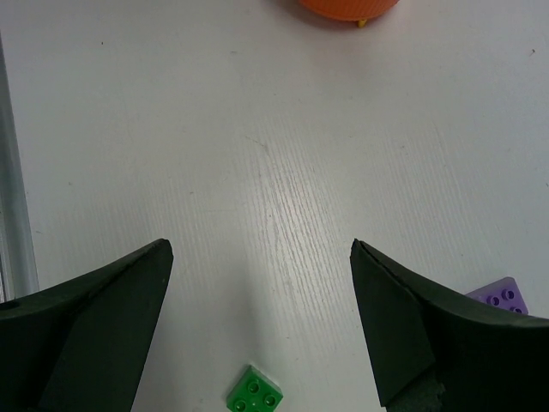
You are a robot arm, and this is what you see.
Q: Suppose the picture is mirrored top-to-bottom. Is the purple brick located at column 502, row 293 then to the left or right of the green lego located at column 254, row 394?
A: right
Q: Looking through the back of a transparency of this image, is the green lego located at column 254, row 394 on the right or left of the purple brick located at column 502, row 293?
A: right
